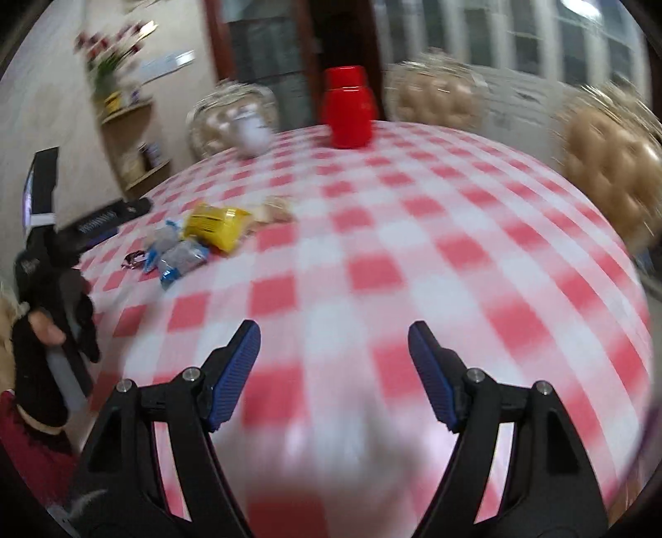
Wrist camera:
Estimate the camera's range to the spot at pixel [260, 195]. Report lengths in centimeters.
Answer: 49.9 centimeters
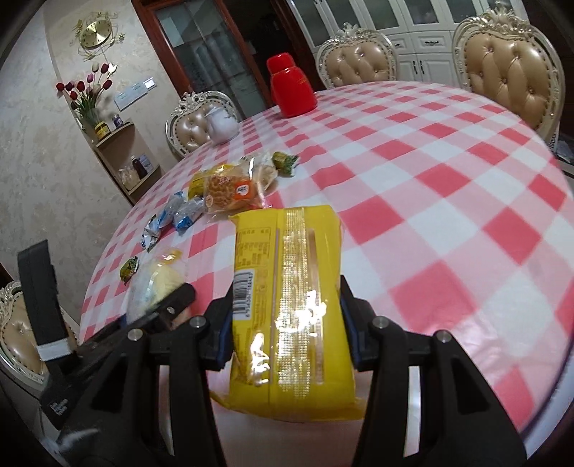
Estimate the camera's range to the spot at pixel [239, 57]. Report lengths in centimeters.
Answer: 173.6 centimeters
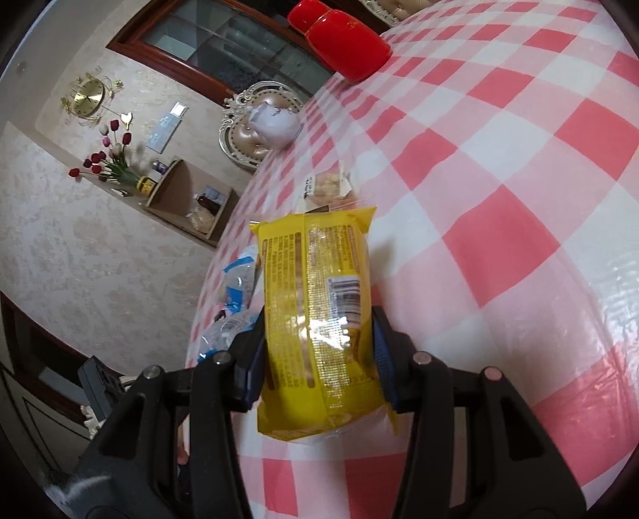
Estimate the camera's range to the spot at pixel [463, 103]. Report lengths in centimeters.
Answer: 17.5 centimeters
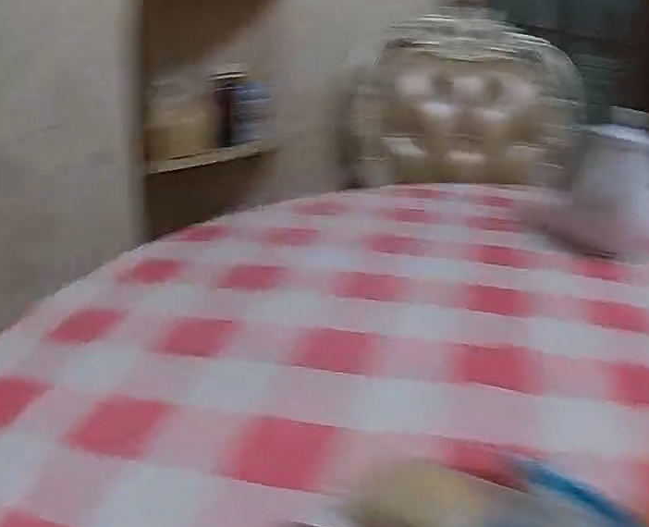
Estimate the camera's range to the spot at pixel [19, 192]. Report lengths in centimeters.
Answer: 88.6 centimeters
